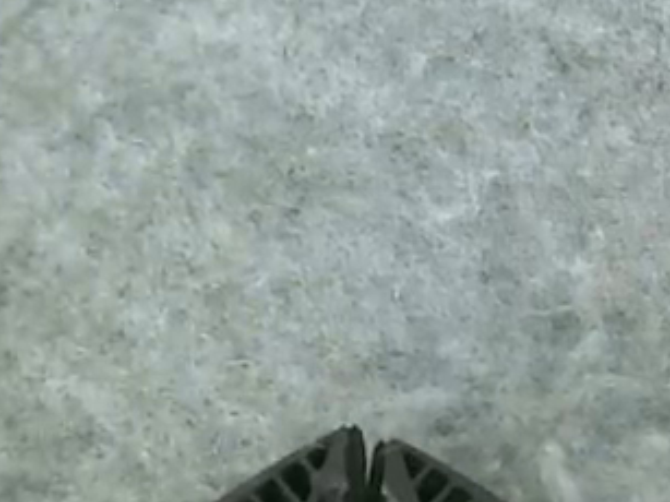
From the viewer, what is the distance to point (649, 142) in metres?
0.209

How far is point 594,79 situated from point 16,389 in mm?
132

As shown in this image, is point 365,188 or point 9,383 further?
point 365,188

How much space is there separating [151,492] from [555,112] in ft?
0.368

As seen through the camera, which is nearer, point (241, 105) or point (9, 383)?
point (9, 383)

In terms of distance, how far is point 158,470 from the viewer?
0.550 feet

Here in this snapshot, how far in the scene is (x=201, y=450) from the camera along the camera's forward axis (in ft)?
0.557

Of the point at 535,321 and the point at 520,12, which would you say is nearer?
the point at 535,321

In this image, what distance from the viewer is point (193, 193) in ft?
0.620

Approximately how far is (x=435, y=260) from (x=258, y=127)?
4.3 cm

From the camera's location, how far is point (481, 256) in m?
0.192

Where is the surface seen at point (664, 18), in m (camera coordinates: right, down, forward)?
(0.075, -0.053, 0.223)

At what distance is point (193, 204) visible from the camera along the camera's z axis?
0.617 ft

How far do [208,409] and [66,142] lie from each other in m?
0.057

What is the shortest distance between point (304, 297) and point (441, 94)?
0.055m

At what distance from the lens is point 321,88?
7.97 inches

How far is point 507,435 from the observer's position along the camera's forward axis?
0.585 feet

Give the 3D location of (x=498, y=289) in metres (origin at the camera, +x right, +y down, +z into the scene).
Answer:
(0.032, 0.007, 0.190)

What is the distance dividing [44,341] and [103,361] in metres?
0.010

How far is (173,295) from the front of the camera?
180mm

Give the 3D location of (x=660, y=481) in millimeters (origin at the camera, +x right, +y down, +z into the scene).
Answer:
(60, 43, 179)
